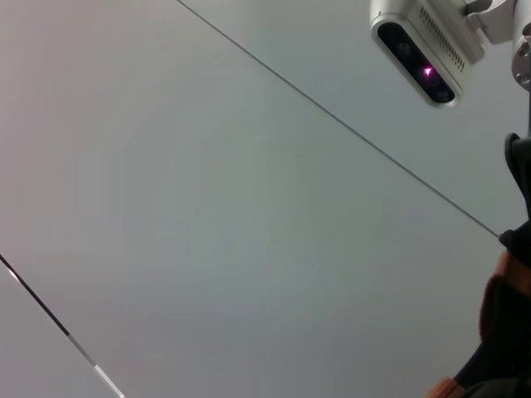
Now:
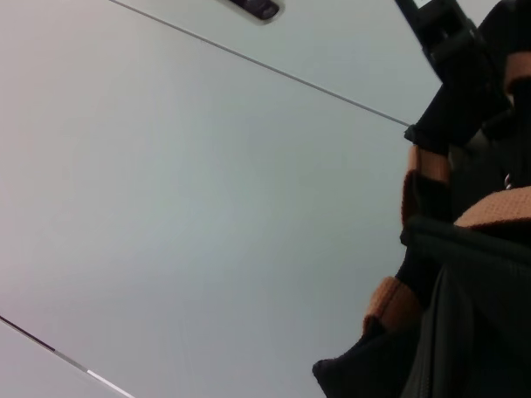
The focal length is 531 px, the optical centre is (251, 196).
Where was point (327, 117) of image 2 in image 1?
[403, 196]
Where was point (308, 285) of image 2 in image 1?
[346, 359]
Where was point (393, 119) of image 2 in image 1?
[470, 216]
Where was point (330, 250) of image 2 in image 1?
[377, 330]
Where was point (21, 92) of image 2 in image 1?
[120, 97]
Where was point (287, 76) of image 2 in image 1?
[374, 147]
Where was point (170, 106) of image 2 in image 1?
[254, 145]
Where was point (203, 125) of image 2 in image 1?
[281, 172]
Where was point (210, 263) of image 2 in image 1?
[253, 307]
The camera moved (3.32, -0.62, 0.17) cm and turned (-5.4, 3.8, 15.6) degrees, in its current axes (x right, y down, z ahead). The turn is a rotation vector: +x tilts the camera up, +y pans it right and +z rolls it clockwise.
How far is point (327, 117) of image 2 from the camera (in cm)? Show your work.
Match in image 1: (403, 196)
Lens distortion: small
Without the rotation = (403, 196) rotated by (5.4, -3.8, -15.6) degrees = (355, 111)
Disparity in x = 355 - 327 = 28 px
Pixels from centre = 355 - 251 = 104 px
Depth = (focal length * move right - pixels from centre * move ahead) / disparity = (531 * 3.32 - 104 * 0.17) / 28 = (1762.92 - 17.68) / 28 = 1745.24 / 28 = 62.3 cm
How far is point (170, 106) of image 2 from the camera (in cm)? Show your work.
Match in image 1: (254, 145)
Lens distortion: small
Without the rotation = (254, 145) rotated by (5.4, -3.8, -15.6) degrees = (198, 100)
Disparity in x = 198 - 170 = 28 px
Pixels from centre = 198 - 251 = -53 px
Depth = (focal length * move right - pixels from centre * move ahead) / disparity = (531 * 3.32 - (-53) * 0.17) / 28 = (1762.92 - (-9.01)) / 28 = 1771.93 / 28 = 63.3 cm
